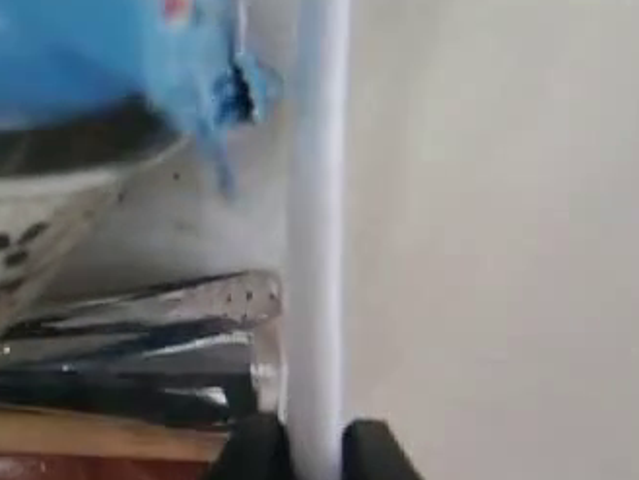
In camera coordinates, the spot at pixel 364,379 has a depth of 0.185 m.
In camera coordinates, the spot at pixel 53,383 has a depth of 0.194 m.
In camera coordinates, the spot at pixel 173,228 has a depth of 0.196 m.
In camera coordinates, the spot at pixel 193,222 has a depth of 0.196 m.
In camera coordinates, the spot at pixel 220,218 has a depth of 0.196 m.
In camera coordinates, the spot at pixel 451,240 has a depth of 0.185 m.
